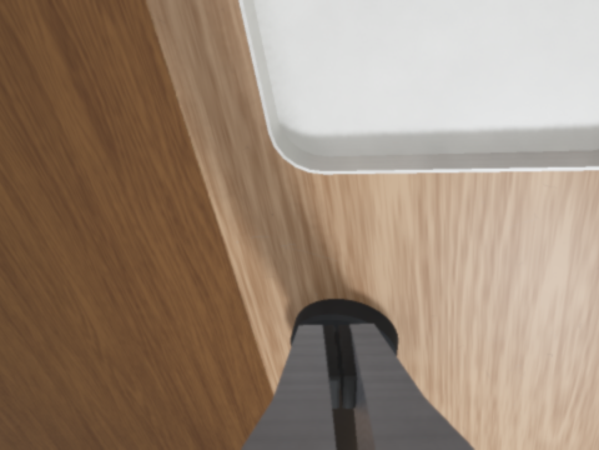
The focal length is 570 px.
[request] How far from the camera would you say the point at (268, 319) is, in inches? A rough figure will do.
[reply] Estimated at 20 in.
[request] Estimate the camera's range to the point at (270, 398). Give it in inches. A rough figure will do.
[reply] Around 88 in.
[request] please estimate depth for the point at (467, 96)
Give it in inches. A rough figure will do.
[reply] Depth: 13 in.
